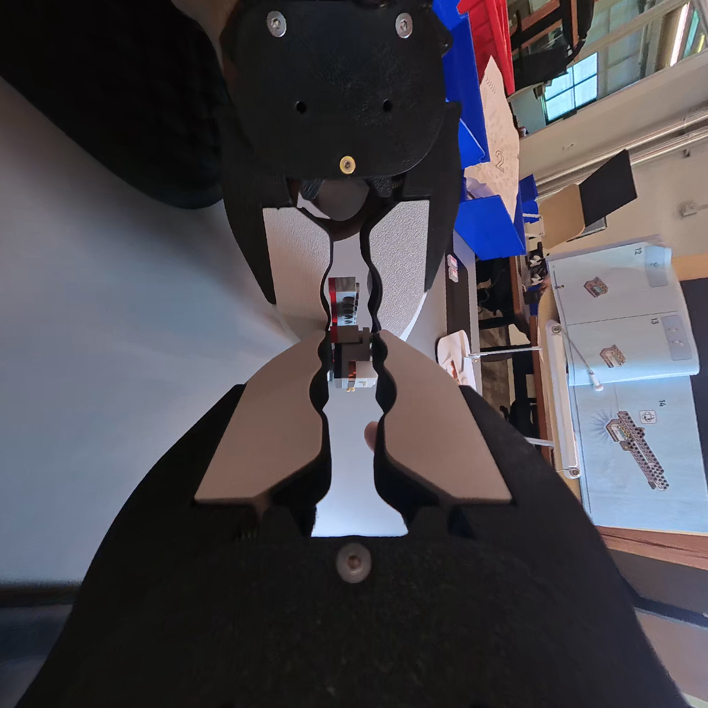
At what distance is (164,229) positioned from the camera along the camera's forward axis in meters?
0.173

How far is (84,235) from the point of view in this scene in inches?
5.68

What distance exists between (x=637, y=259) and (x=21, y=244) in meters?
0.568

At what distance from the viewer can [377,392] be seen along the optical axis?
4.28 inches

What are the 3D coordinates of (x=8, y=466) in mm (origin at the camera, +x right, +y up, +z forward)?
(-137, -45, 118)

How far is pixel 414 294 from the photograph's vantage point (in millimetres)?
142

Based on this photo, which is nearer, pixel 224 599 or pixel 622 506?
pixel 224 599

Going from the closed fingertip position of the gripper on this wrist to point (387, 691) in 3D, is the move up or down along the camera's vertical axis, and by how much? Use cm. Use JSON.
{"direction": "down", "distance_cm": 5.1}

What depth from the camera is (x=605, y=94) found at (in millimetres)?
4351

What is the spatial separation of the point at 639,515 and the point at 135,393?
21.64 inches

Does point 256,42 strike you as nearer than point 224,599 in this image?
No

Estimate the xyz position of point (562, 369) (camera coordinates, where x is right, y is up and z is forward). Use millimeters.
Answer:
(278, -21, 396)

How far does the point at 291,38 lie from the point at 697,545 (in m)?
2.940

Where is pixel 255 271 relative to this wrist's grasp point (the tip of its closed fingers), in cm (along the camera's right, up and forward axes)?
(-4.2, 2.8, -1.5)

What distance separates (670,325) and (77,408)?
0.557 metres

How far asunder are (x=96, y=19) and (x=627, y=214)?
5453 millimetres

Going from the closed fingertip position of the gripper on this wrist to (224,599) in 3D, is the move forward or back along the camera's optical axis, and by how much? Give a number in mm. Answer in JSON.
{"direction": "back", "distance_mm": 99}

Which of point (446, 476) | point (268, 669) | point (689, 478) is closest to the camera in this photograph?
point (268, 669)

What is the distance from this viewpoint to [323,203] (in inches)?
5.74

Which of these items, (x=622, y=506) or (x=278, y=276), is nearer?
(x=278, y=276)

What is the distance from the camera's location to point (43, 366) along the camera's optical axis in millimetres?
129

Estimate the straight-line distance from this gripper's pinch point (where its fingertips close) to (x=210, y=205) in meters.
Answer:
0.139

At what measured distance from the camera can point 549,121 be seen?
4.781m

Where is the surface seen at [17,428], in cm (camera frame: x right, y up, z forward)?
(-13.7, -3.0, 12.1)

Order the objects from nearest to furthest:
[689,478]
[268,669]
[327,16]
[268,669] < [327,16] < [689,478]

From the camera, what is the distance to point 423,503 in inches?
2.63
